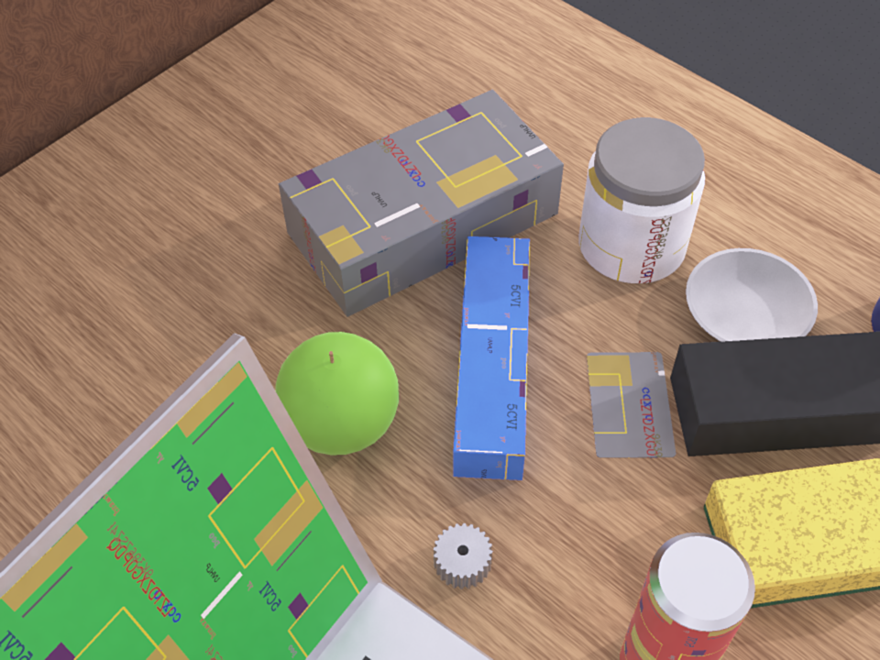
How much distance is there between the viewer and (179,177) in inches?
35.78

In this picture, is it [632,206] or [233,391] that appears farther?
[632,206]

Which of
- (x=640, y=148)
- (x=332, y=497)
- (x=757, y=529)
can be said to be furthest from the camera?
(x=640, y=148)

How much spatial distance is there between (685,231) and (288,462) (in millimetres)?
358

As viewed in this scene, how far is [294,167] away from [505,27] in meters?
0.25

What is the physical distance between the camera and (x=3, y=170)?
93.1 centimetres

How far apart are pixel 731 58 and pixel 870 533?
1497mm

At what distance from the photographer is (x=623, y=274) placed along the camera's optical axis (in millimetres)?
827

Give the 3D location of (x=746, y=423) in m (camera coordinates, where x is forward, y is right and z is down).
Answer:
(0.721, 0.199, 0.060)

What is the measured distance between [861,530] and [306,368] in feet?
1.18

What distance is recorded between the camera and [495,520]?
0.73 meters

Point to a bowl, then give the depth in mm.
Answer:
(751, 296), 827 mm

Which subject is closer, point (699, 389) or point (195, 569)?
point (195, 569)

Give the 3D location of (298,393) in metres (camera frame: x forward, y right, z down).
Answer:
(0.707, -0.090, 0.040)

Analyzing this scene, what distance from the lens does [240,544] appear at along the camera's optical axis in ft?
1.93

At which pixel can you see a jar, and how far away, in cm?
(641, 200), 76.5 cm

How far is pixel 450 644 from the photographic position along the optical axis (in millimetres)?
667

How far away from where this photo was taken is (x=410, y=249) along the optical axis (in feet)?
2.65

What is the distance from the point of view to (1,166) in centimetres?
92.7
